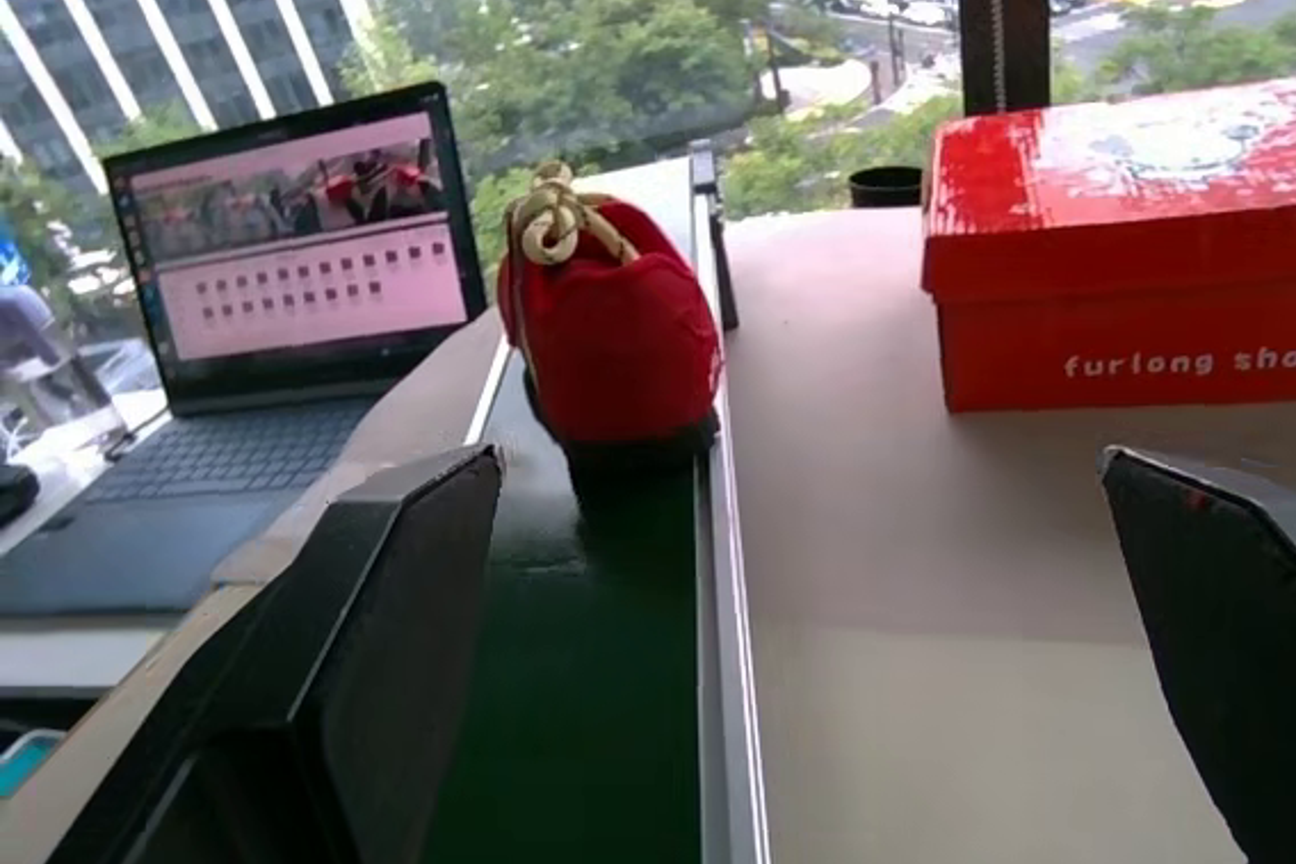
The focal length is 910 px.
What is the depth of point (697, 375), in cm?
27.0
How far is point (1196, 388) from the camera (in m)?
0.365
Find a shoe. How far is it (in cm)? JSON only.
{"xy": [608, 331], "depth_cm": 25.9}
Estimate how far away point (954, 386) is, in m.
0.390
